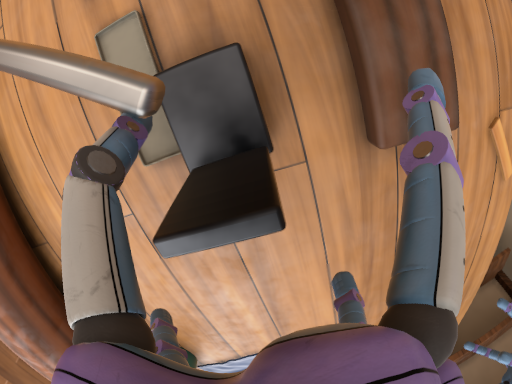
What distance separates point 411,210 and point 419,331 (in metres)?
0.04

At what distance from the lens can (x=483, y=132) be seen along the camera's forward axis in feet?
0.75

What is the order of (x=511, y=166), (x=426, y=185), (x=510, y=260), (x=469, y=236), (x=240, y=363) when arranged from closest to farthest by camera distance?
(x=426, y=185) < (x=511, y=166) < (x=469, y=236) < (x=240, y=363) < (x=510, y=260)

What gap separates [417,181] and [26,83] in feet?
1.32

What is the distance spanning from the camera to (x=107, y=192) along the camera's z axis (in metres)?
0.07

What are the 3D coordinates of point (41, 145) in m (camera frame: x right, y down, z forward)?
(-0.290, -0.063, 0.228)

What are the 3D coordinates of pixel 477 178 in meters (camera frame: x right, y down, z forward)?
(0.348, -0.021, 0.262)

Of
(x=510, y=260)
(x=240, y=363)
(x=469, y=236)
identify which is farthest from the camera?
(x=510, y=260)

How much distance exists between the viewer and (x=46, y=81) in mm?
73

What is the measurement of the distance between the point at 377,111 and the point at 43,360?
0.63 m

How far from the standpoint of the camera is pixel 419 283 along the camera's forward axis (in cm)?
4.6

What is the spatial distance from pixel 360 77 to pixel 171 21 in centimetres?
19.0

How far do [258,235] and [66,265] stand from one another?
3.29 inches

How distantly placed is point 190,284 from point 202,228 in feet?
0.86

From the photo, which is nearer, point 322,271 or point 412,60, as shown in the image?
point 412,60

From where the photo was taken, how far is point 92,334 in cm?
3.9

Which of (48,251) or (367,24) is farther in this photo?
(48,251)

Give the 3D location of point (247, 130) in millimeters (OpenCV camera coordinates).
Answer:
(-7, -51, 195)

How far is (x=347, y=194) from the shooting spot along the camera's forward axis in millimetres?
269

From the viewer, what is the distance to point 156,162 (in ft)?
0.78

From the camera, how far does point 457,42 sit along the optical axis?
17.8cm

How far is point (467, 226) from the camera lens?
30.3cm

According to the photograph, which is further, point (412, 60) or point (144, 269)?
point (144, 269)
